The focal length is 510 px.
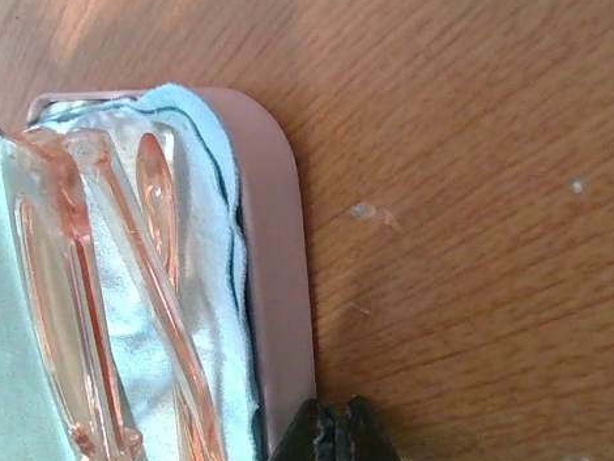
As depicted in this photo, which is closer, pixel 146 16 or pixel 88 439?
pixel 146 16

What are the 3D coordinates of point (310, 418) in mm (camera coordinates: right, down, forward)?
(1, 30, 81)

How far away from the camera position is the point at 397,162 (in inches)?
2.91

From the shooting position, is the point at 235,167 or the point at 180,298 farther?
the point at 180,298

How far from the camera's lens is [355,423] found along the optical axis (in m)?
0.079

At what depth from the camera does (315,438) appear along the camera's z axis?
7.5 cm

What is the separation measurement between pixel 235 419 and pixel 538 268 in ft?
0.199

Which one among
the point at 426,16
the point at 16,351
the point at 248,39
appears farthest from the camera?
the point at 16,351

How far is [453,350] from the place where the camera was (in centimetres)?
7.7

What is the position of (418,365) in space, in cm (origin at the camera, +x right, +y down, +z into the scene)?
(1.8, 2.2, 8.2)

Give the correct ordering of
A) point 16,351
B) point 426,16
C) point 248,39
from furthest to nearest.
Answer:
point 16,351 > point 248,39 > point 426,16

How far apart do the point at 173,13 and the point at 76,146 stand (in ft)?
0.102

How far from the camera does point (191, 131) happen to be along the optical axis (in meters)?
0.080

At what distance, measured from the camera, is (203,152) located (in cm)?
8.0

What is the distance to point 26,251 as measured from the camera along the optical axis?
11.5 centimetres

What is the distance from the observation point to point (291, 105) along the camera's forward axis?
83mm

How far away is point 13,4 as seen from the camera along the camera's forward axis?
0.429 ft

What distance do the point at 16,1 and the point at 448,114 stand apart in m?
0.117

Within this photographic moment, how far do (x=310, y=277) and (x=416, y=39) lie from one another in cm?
4.4

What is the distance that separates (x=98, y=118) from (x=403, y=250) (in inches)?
2.42

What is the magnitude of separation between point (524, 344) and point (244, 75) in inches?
2.42

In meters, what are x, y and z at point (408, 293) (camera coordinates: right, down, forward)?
(0.016, 0.010, 0.079)

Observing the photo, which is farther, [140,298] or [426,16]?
[140,298]
